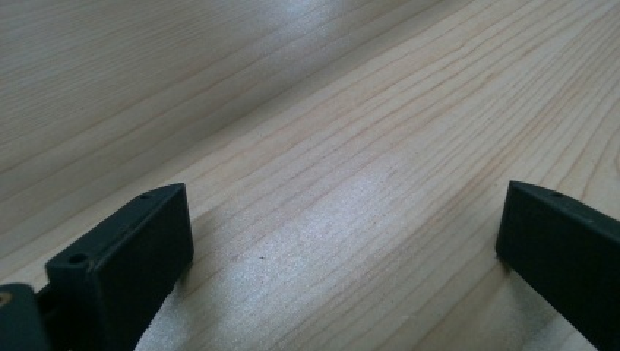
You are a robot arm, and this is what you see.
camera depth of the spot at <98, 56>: 181 mm
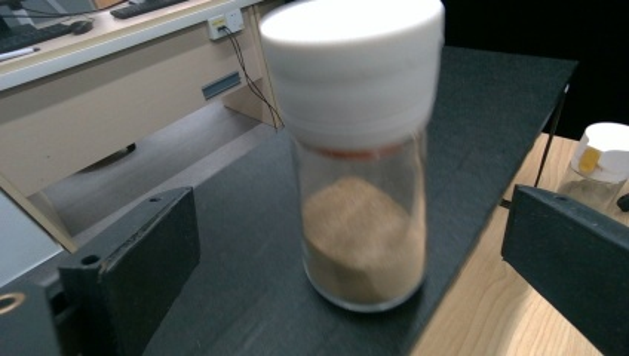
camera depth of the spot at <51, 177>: 1196 mm
